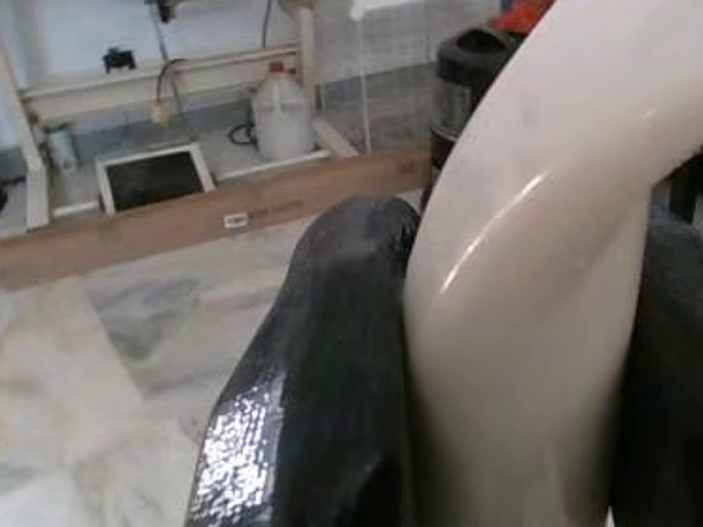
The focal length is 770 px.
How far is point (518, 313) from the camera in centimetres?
6.1

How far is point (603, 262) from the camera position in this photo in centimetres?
6.0

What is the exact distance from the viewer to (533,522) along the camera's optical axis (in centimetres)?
7.4

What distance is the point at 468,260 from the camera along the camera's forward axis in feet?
0.199

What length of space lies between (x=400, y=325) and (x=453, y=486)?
0.016m

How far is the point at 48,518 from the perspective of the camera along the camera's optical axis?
110.9 centimetres

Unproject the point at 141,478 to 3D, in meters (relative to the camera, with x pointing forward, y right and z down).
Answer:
(1.151, -0.304, 0.312)

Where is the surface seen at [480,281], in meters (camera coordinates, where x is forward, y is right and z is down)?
(0.060, 0.010, 0.001)

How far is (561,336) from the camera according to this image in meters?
0.062

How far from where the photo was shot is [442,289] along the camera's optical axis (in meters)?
0.063

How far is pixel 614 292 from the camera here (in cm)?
6.2

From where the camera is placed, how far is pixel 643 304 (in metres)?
0.066

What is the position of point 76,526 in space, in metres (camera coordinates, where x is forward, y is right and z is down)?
(1.091, -0.375, 0.359)
